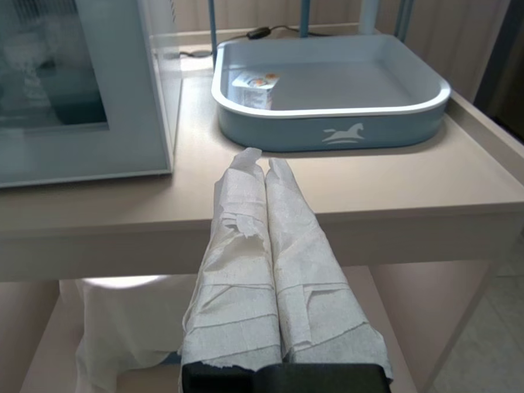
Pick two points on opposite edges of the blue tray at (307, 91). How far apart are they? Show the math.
Physical span ≈ 34.6 cm
Edges: (212, 96), (449, 85)
Span in the image = √((449 - 212)² + (96 - 85)²) = 237 px
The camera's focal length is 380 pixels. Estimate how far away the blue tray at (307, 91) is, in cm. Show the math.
Depth = focal length · physical span / span in the image = 380 · 34.6 / 237 = 55.5 cm
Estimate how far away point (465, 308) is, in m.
0.605
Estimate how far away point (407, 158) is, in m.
0.516
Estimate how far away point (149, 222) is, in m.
0.437
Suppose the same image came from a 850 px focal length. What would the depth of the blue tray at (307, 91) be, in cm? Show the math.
Depth = focal length · physical span / span in the image = 850 · 34.6 / 237 = 124.1 cm
